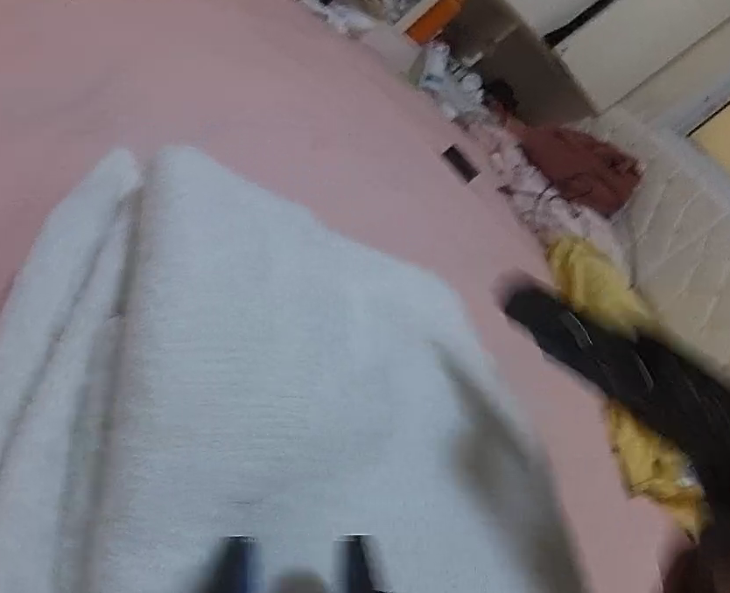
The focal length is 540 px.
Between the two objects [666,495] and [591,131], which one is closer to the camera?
[666,495]

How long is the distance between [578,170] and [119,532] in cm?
141.3

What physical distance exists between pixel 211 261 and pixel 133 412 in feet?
0.18

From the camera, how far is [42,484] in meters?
0.09

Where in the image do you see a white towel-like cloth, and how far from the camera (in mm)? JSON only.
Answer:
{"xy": [242, 381], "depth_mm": 131}

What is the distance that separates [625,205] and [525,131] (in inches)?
13.82

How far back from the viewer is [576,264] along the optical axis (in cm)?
98.7

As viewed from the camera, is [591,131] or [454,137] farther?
[591,131]

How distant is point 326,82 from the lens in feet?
2.37

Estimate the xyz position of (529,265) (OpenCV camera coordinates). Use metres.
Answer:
(0.284, -0.062, 0.907)

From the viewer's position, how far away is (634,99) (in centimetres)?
158.0

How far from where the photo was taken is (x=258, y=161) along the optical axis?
38.1 centimetres

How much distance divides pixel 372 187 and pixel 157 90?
0.791ft

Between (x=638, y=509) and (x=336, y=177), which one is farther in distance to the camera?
(x=638, y=509)

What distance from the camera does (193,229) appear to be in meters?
0.15

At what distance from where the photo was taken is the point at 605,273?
3.125 ft

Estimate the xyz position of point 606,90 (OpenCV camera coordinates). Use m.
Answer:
(0.804, -0.717, 1.580)

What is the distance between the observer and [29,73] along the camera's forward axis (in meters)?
0.26
